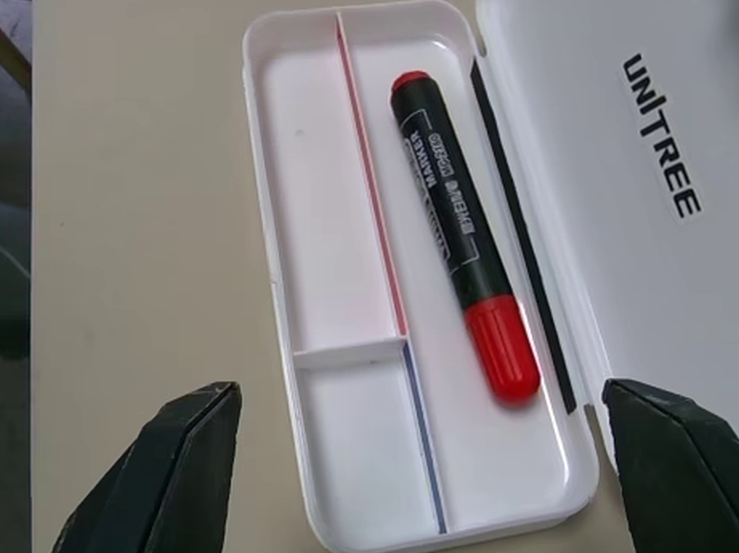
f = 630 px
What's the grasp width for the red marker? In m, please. 0.018 m
